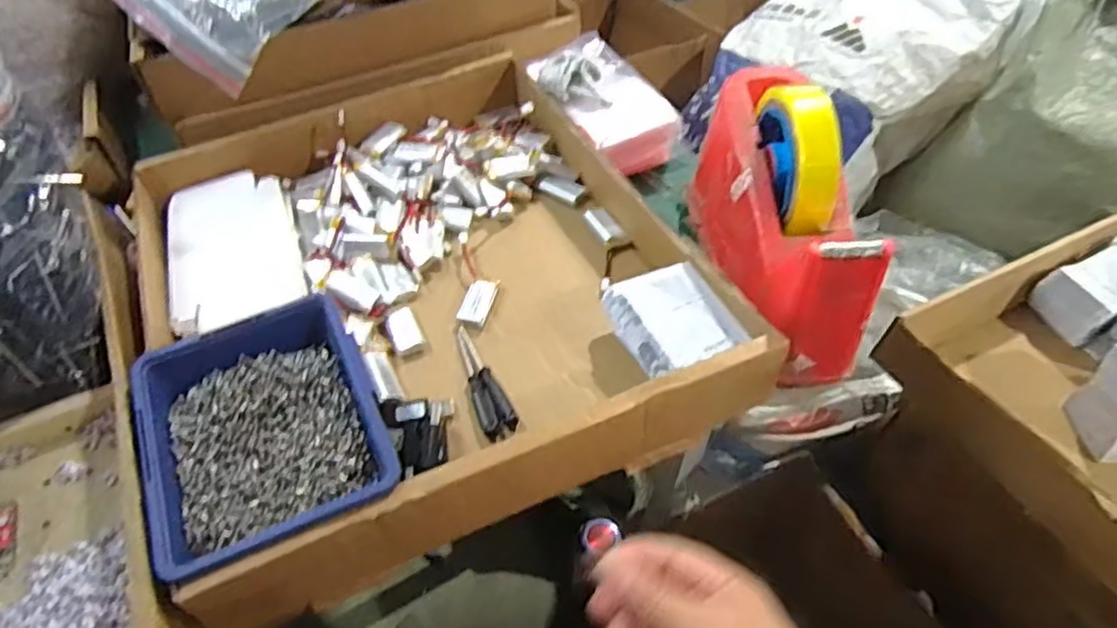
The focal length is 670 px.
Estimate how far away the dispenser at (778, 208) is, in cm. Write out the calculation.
Edge pixels: (726, 77), (848, 375)
Real span ≈ 20.5 cm
Span in pixels = √((848 − 726)² + (375 − 77)²) = 322 px
Distance = focal length × real span ÷ span in pixels = 670 × 20.5 ÷ 322 = 42.7 cm
